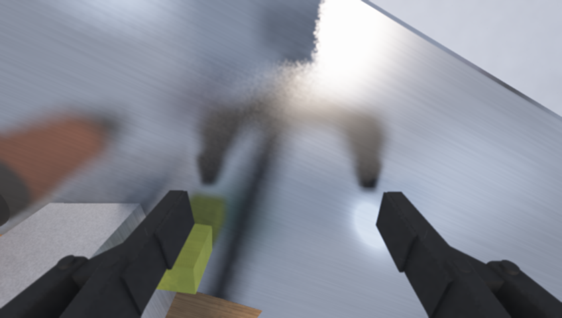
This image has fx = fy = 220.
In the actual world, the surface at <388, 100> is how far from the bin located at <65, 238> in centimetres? 18.1 cm
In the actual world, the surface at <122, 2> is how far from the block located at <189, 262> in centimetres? 12.8 cm
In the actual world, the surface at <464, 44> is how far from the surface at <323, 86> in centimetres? 99.1 cm
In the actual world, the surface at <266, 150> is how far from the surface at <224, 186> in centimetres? 3.6 cm
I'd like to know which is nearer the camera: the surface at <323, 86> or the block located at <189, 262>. The surface at <323, 86>
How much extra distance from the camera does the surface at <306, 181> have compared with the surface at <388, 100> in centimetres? 2.5 cm
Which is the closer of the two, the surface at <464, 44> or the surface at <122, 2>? The surface at <122, 2>
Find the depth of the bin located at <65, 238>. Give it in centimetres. 12.0 cm
